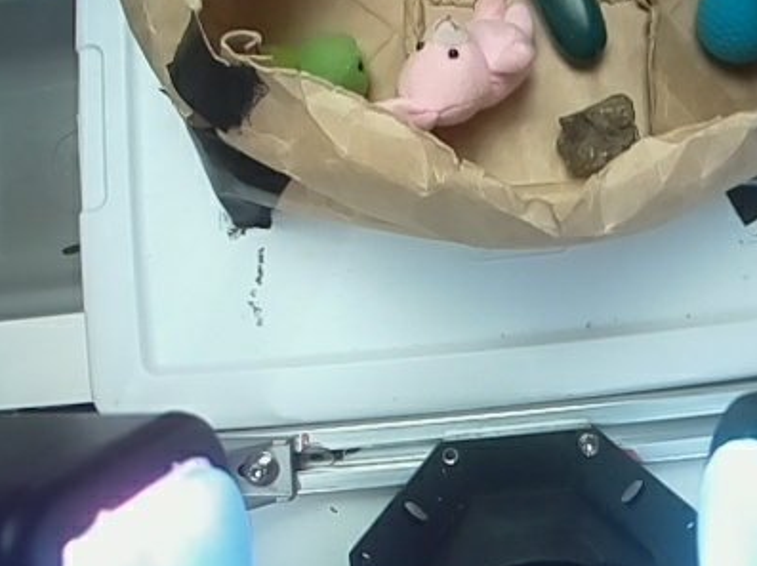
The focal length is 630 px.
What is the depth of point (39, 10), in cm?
32.7
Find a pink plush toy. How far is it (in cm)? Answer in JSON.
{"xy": [466, 69], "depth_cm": 25.0}
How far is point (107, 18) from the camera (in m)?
0.316
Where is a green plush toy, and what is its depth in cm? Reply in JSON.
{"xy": [334, 58], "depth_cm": 27.1}
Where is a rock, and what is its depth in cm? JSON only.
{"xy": [595, 134], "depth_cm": 27.5}
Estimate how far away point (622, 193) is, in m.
0.181
